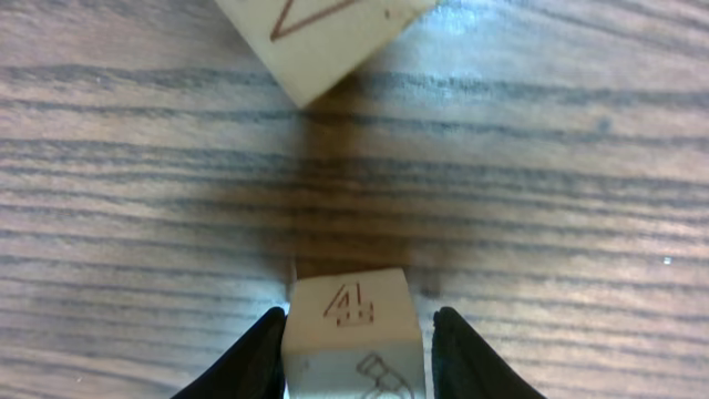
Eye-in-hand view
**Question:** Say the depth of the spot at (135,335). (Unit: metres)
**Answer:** 0.11 metres

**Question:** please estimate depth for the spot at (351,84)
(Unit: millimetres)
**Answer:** 87 millimetres

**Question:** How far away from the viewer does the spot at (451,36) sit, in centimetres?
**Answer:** 8 centimetres

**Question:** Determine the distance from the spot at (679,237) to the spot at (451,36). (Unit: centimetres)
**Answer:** 9 centimetres

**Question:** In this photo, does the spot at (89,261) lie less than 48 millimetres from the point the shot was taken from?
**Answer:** no

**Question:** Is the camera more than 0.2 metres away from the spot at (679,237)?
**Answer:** no

